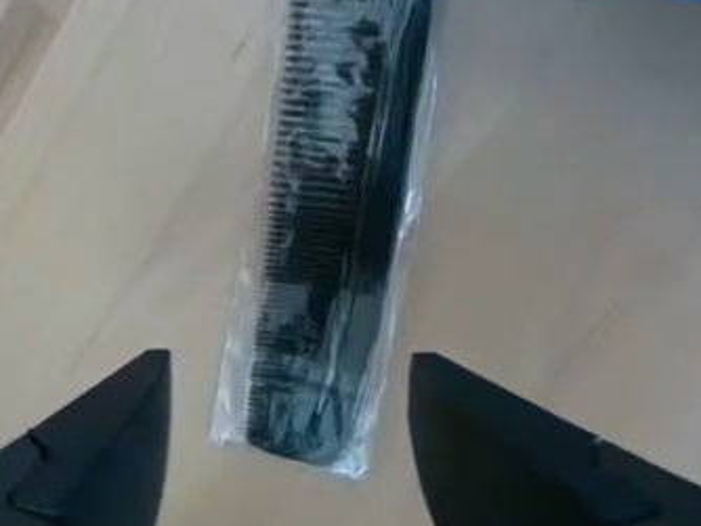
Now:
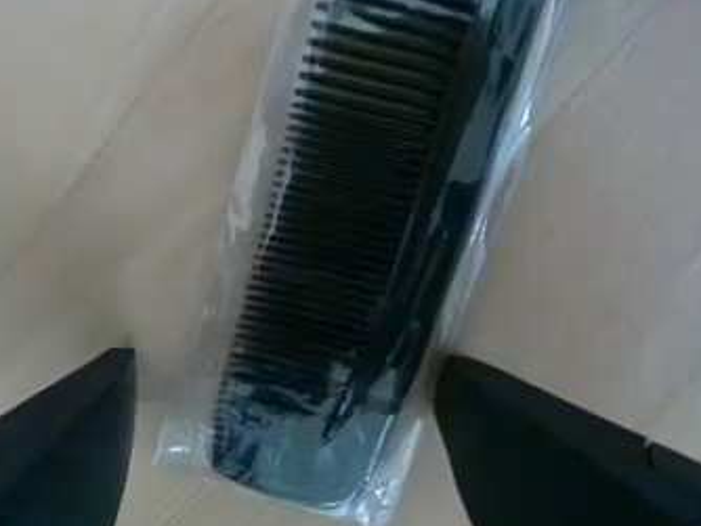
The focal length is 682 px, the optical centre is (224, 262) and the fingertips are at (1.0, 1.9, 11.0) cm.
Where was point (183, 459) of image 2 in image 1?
[227, 432]
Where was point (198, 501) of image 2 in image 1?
[236, 462]
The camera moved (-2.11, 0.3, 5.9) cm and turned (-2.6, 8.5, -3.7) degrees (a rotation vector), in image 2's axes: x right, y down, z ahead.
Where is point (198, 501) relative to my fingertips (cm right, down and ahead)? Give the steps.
Match in image 1: (236, 462)
Lens distortion: small
Corrected for the turn = (236, 462) rotated by (2.6, -8.5, 3.7) degrees = (123, 428)
Shift in x = 123 − 198 = -75 px
Pixels from centre = 123 − 224 = -101 px
Depth = (focal length × move right − pixels from centre × move ahead) / shift = (682 × (-2.11) − (-101) × 5.9) / (-75) = (-1439.02 − (-595.9)) / (-75) = -843.12 / (-75) = 11.2 cm
Right of the camera = (x − centre x) × depth / focal length = (198 − 224) × 11.2 / 682 = -0.4 cm
Down from the camera = (y − centre y) × depth / focal length = (501 − 262) × 11.2 / 682 = 3.9 cm
Offset = (right, down, depth) − fingertips = (-0.4, 3.9, 11.2) − (1.0, 1.9, 11.0) = (-1.4, 2.0, 0.2) cm
Would the fingertips close on that exact spot? no
